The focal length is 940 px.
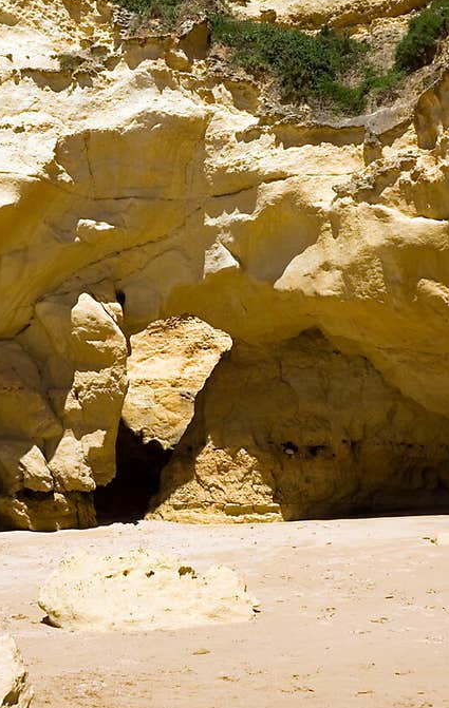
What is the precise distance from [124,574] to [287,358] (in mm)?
8155

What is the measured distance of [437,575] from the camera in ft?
22.4

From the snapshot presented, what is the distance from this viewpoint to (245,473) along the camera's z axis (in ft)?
44.3

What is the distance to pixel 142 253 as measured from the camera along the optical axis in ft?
43.8

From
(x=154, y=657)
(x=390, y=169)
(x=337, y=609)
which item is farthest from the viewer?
(x=390, y=169)

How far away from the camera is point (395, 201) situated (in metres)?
12.1

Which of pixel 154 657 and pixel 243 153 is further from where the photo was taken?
pixel 243 153

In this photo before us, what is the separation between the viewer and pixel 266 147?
43.3 feet

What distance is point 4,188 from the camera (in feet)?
38.4

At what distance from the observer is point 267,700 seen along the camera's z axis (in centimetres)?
398

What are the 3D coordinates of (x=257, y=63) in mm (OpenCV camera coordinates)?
(484, -4300, 13647)

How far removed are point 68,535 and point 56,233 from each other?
159 inches

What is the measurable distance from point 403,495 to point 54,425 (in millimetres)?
5222

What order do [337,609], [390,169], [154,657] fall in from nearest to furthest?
1. [154,657]
2. [337,609]
3. [390,169]

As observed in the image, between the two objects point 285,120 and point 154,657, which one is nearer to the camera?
point 154,657

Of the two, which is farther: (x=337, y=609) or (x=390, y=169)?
(x=390, y=169)

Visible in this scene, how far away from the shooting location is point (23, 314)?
12.8 m

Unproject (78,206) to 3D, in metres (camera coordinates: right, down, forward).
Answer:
(-2.00, -2.04, 12.74)

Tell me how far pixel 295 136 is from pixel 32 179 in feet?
12.4

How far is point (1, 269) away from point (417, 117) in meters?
5.81

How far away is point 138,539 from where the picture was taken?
10.7 metres

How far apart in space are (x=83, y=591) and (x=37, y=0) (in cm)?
988

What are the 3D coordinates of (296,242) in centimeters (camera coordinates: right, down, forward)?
(100, -157, 1306)
